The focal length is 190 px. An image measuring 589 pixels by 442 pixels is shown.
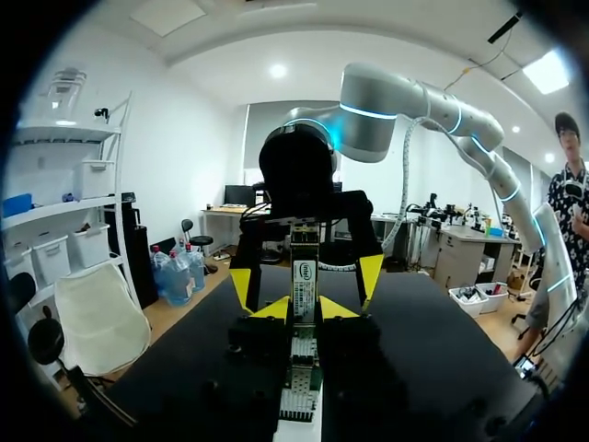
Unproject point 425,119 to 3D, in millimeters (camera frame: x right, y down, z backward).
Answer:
(205, -177, -241)

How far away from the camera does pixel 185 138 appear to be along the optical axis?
2.007 metres

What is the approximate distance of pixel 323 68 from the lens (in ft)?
5.783

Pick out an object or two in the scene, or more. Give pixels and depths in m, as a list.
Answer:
- optical module (304, 281): 0.102 m

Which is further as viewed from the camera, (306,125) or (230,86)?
(230,86)

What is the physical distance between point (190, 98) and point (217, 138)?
2.947 feet

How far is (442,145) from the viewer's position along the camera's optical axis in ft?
7.720

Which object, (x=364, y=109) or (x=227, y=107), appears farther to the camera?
(x=227, y=107)

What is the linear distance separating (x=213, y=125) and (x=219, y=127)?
0.182 metres

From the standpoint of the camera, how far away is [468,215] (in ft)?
6.998

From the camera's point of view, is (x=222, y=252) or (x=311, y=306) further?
(x=222, y=252)

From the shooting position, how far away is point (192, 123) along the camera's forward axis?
2.065 m

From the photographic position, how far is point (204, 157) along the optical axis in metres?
2.475

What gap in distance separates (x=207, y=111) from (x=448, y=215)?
11.354 ft

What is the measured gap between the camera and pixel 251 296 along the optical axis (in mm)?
149

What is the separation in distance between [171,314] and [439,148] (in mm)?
4057

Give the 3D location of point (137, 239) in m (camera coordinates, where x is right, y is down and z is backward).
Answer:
(-1.420, 0.125, -1.205)

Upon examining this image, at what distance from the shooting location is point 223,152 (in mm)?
2905
